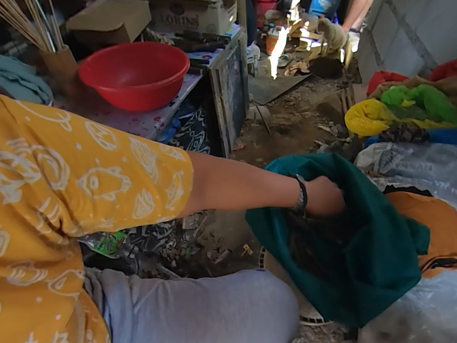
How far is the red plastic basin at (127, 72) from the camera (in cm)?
74.9
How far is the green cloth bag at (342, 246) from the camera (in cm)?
48.9
